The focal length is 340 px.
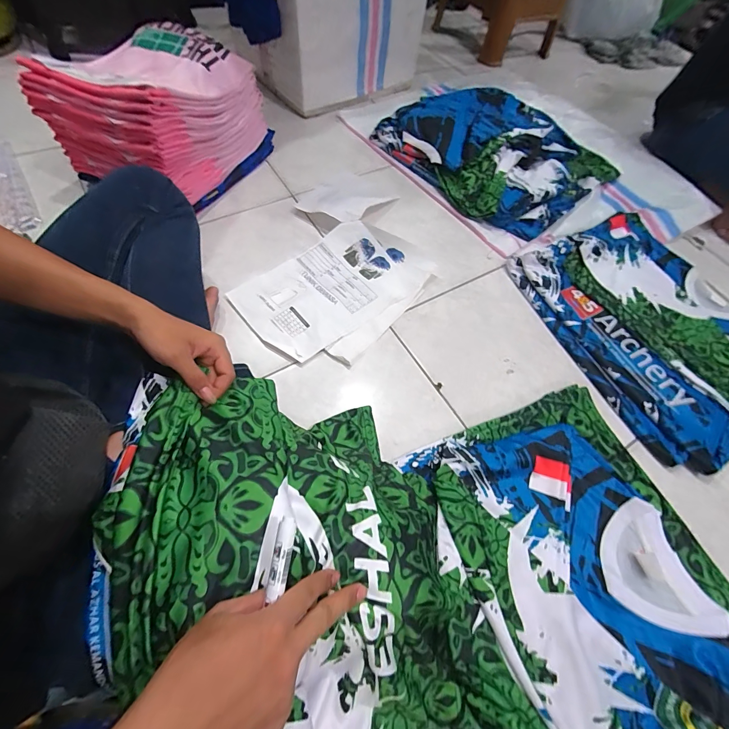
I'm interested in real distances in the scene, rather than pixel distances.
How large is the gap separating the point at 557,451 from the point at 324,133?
0.933 m

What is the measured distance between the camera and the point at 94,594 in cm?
29.6

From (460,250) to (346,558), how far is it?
621 mm

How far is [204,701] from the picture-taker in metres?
0.212

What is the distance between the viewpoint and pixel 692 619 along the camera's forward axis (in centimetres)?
41.1

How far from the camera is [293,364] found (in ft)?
1.910

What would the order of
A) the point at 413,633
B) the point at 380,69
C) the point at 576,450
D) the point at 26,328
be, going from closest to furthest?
1. the point at 413,633
2. the point at 26,328
3. the point at 576,450
4. the point at 380,69

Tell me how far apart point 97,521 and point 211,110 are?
71.1 centimetres

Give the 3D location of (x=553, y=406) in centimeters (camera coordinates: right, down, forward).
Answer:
(29.8, 6.6, 54.1)

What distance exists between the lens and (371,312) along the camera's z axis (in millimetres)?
639

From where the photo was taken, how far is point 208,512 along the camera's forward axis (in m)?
0.315

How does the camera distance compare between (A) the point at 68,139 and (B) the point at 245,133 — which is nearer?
(A) the point at 68,139

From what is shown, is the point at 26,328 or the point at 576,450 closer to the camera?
the point at 26,328

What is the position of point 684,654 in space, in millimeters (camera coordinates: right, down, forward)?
(372, 337, 399)

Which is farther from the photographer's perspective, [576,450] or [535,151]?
[535,151]

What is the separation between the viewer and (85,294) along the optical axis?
366 mm

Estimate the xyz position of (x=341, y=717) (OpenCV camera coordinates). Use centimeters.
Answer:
(-2.2, 34.8, 33.8)

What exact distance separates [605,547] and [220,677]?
47.3 centimetres

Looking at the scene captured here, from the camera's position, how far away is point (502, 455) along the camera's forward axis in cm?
49.7

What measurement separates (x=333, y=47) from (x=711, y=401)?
3.459ft

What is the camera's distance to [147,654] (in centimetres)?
26.8

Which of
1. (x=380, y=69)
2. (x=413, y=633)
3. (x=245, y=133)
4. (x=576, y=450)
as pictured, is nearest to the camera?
(x=413, y=633)
